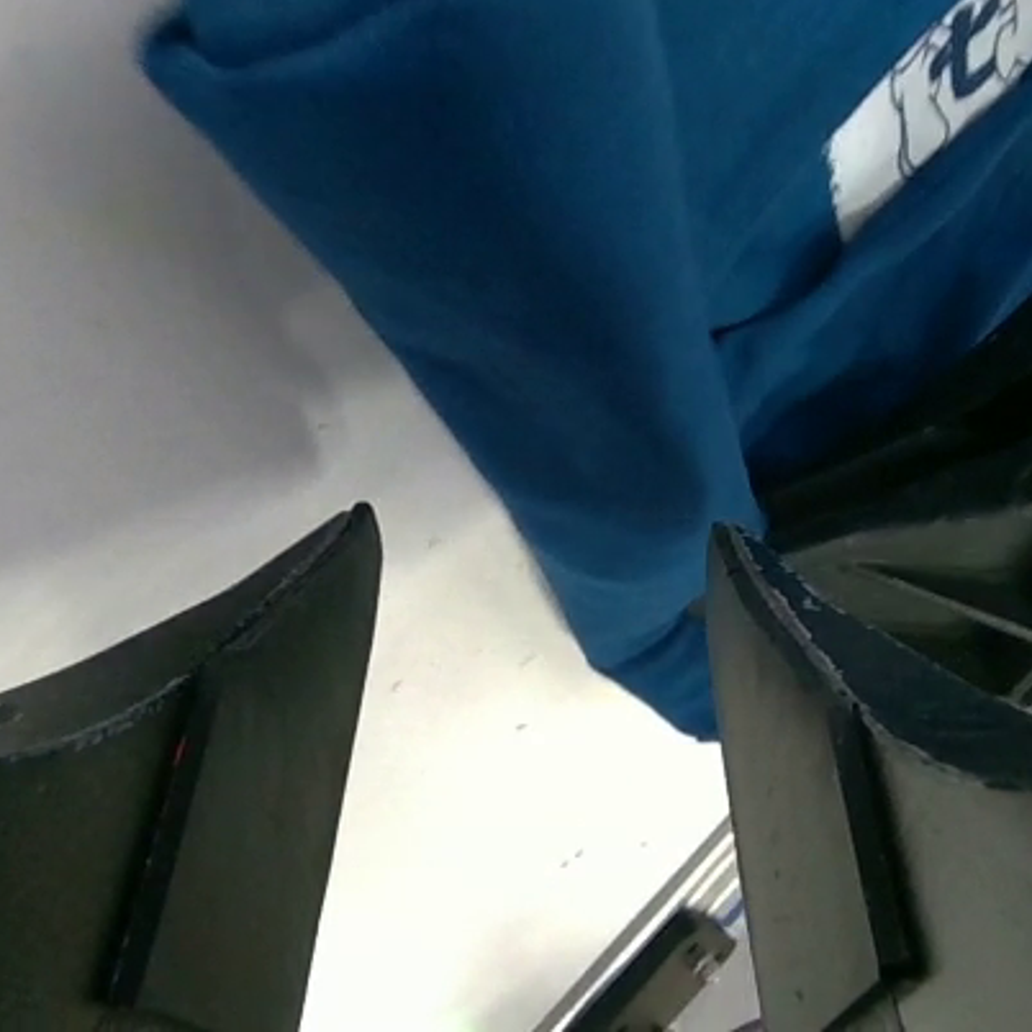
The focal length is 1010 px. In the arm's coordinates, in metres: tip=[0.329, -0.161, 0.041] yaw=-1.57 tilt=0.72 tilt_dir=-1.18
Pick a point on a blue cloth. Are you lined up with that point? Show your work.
Blue cloth: pixel (730, 83)
Going straight down, the gripper lands at: (470, 478)
Gap right in the image ≈ 0.057 m
Gap up in the image ≈ 0.051 m
Image right, in the arm's axes = (cos(yaw), sin(yaw)) = (cos(-1.57), sin(-1.57)) = (0.001, -1.000)
Image up, in the arm's axes = (-sin(yaw), cos(yaw)) = (1.000, 0.001)
Move = gap right × image right + gap up × image up = 0.057 × (0.001, -1.000) + 0.051 × (1.000, 0.001) = (0.051, -0.057) m
New position = tip + move = (0.329, -0.161) + (0.051, -0.057) = (0.380, -0.218) m
Distance to move = √(0.051² + (-0.057)²) = 0.076 m
Lined up (within 0.02 m)? 0.076 ≥ 0.02, so no
